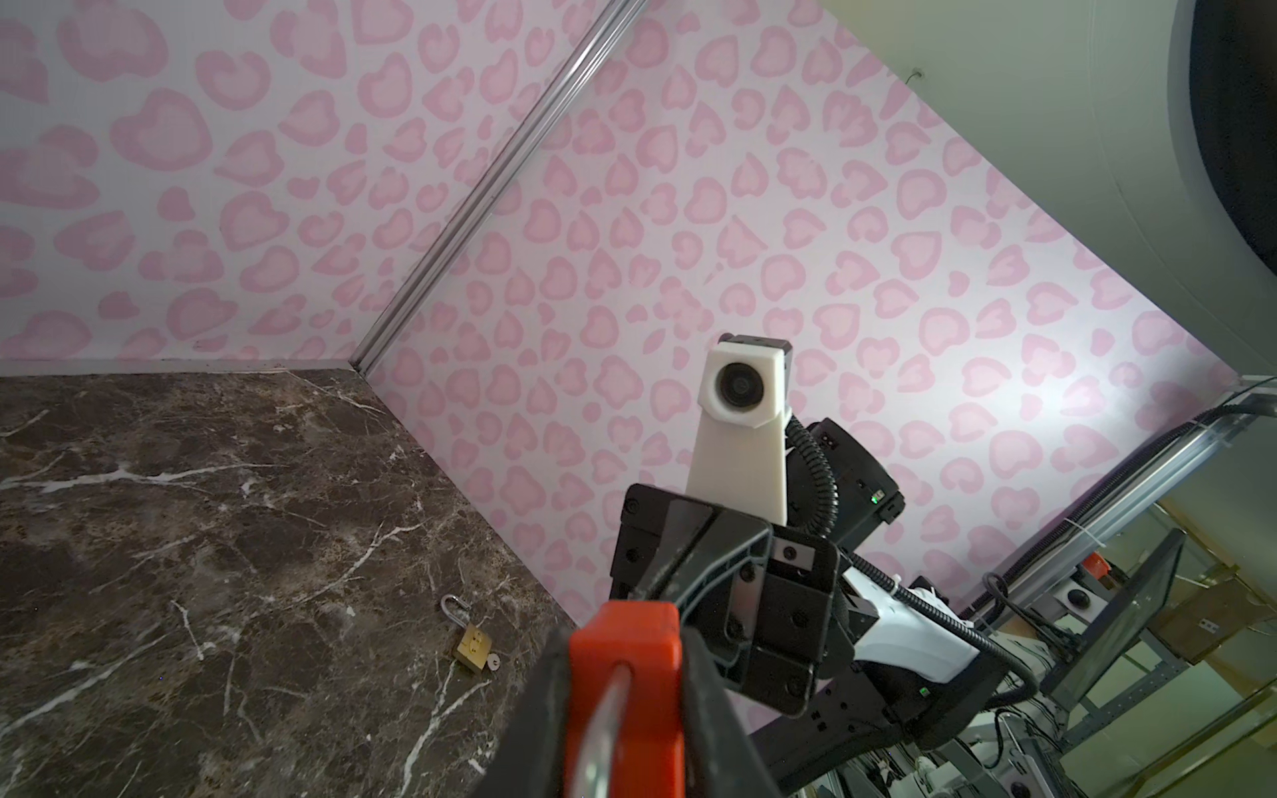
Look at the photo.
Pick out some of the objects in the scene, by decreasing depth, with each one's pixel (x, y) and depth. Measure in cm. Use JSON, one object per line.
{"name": "brass padlock", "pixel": [475, 646], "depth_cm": 54.6}
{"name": "black monitor", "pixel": [1144, 595], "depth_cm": 50.9}

